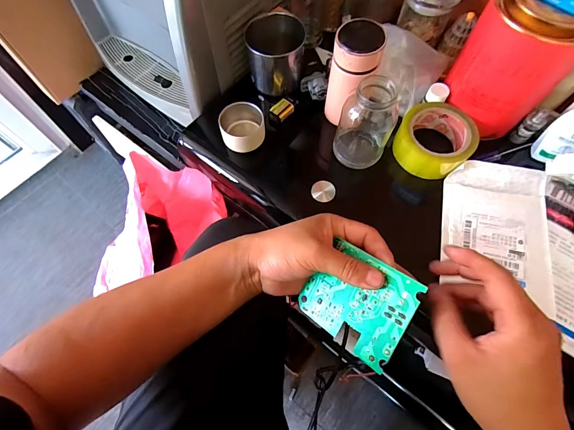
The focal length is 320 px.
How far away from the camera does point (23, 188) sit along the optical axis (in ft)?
3.005

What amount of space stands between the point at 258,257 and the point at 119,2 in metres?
0.521

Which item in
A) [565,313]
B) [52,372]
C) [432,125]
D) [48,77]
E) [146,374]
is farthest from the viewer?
[48,77]

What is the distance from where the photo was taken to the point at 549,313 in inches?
15.17

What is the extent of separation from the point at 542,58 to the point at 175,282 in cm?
47.4

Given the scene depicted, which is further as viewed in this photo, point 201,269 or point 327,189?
point 327,189

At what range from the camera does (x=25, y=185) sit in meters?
0.921

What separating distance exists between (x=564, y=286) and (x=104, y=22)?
837 millimetres

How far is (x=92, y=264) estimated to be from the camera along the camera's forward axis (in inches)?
32.02

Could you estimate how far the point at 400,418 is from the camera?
68.5 cm

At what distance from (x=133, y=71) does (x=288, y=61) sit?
29.9 centimetres

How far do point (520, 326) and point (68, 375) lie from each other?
1.121 ft

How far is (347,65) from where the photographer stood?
41.6cm

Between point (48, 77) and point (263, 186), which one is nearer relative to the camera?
point (48, 77)

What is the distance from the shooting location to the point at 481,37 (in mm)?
413

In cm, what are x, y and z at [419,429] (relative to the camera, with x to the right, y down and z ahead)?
(27.2, 44.0, 67.1)

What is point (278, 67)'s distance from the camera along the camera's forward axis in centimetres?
50.6

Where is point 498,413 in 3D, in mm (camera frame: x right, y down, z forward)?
(151, 142, 235)

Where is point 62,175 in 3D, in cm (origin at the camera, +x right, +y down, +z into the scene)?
(-66.9, -11.7, 94.3)

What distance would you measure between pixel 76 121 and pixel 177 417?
84.7 cm

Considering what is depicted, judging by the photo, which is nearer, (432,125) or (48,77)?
(432,125)

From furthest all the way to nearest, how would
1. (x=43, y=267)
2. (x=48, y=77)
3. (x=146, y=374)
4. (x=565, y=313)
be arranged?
1. (x=43, y=267)
2. (x=48, y=77)
3. (x=565, y=313)
4. (x=146, y=374)

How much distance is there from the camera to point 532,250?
41.0cm
